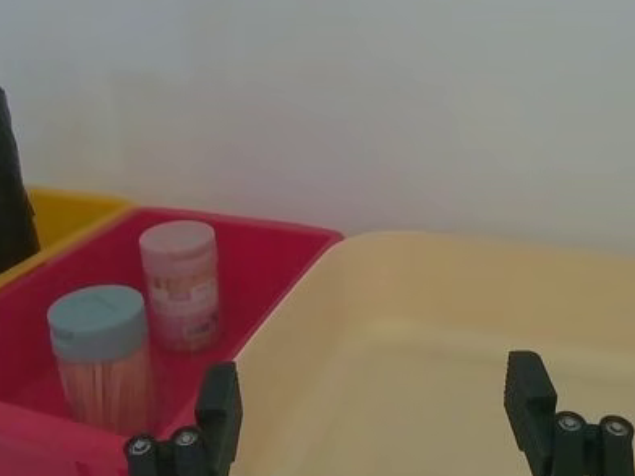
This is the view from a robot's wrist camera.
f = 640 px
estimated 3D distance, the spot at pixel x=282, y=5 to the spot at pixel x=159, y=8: 4.3 inches.
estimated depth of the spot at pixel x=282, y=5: 18.8 inches.
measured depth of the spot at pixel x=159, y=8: 20.3 inches.
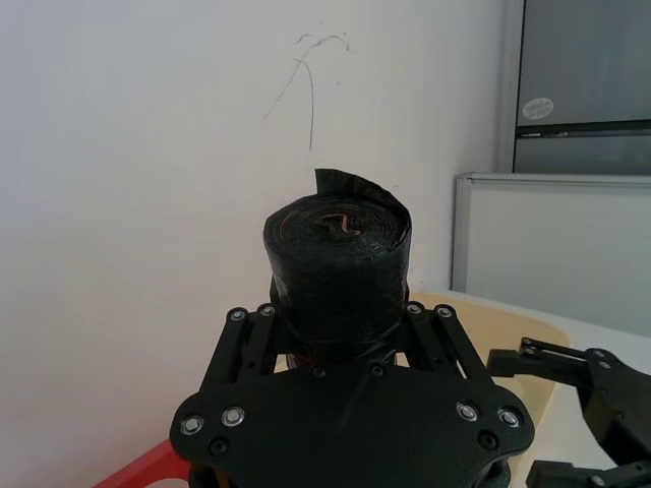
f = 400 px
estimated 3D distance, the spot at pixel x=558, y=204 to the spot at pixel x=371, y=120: 15.6 inches.
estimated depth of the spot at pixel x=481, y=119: 33.0 inches.
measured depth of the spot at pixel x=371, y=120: 22.1 inches.
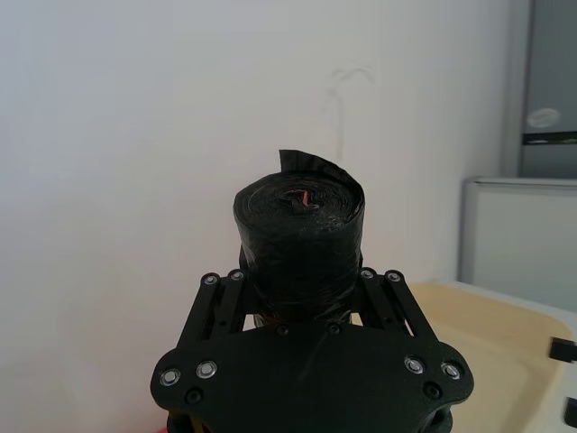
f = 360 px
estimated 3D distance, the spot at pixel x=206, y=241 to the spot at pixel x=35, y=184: 7.1 inches.
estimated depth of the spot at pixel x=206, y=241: 16.6 inches.
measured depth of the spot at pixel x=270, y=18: 16.0 inches.
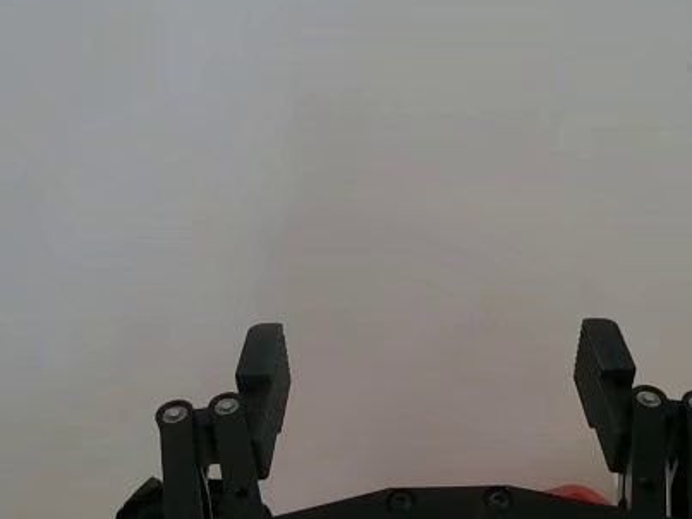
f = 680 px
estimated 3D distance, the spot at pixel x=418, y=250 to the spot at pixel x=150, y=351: 6.6 inches.
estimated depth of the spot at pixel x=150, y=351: 14.4 inches.
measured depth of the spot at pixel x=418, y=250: 16.7 inches.
